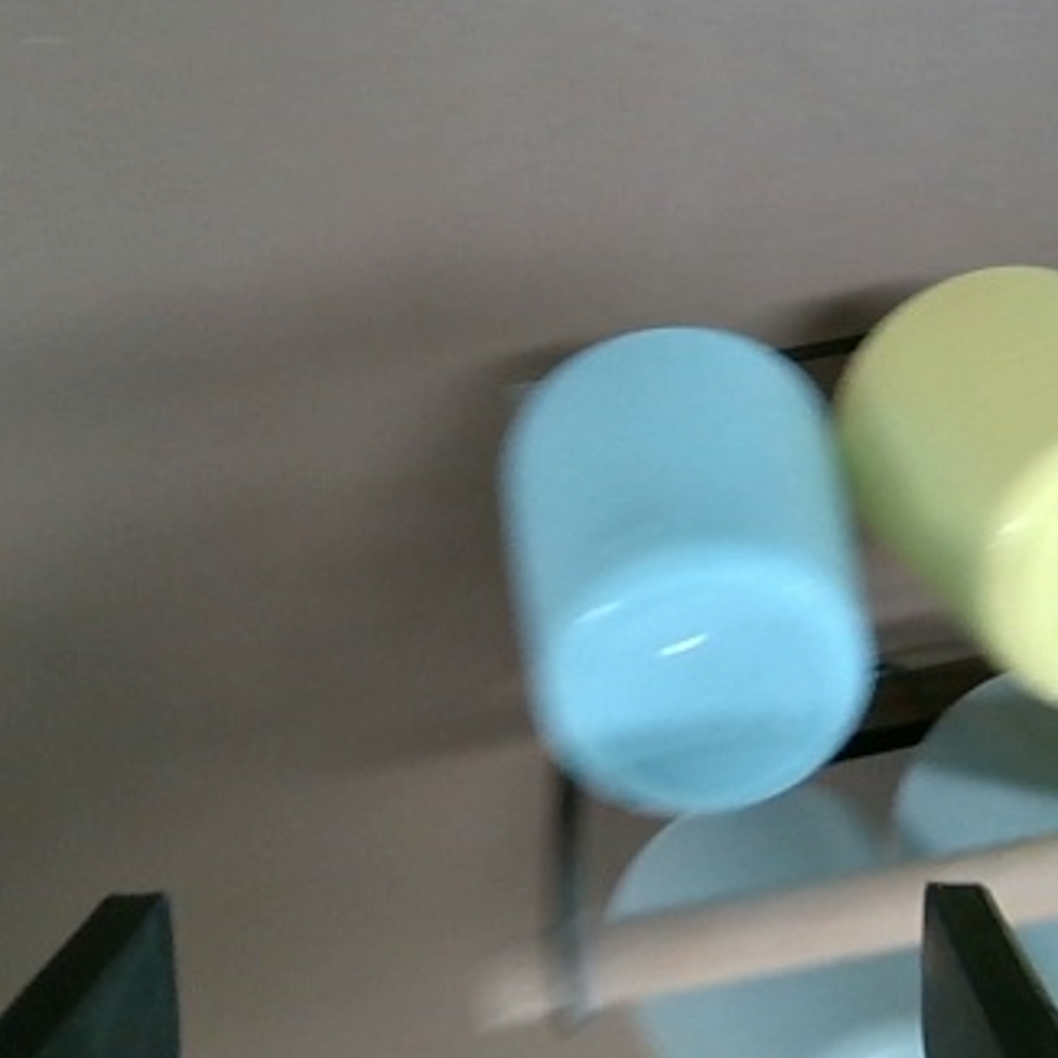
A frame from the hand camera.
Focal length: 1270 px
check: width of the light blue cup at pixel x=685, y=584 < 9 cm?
yep

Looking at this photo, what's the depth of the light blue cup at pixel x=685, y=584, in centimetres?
21.6 cm

